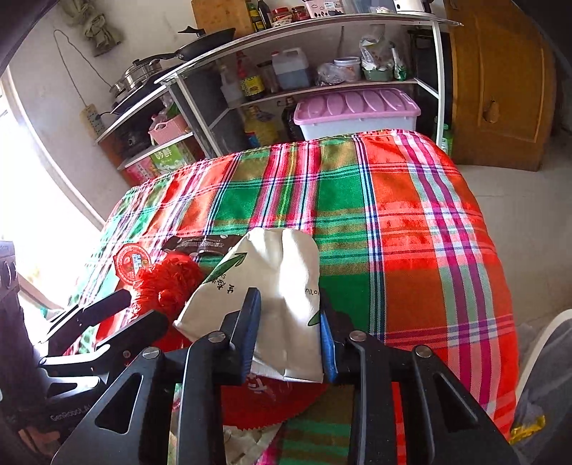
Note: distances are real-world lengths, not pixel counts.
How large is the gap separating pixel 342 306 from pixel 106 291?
291 mm

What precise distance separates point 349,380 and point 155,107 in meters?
1.253

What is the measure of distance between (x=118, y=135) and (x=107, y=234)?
1109 mm

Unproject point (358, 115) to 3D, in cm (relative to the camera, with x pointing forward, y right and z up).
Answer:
(70.3, 28.1, 47.5)

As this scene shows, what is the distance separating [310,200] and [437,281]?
130mm

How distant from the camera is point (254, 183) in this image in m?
0.244

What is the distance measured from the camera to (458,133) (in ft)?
2.237

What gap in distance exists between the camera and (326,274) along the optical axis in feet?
0.502

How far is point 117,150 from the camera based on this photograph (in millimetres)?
990

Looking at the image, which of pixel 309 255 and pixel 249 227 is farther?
pixel 249 227

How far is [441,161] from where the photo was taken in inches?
7.16

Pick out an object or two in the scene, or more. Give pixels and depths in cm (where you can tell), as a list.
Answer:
- white paper carton [272,286]: 12.0 cm
- red bag [168,283]: 14.3 cm
- red wrapper [265,397]

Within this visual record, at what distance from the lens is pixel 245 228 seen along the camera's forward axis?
20.7 cm

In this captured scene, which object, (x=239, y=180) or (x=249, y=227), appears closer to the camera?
(x=249, y=227)

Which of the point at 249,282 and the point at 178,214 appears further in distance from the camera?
the point at 178,214

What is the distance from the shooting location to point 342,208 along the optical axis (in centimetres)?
18.5

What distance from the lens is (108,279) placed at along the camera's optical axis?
0.234 metres

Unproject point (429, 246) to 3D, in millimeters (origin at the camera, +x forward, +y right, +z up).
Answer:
(136, 106, -4)
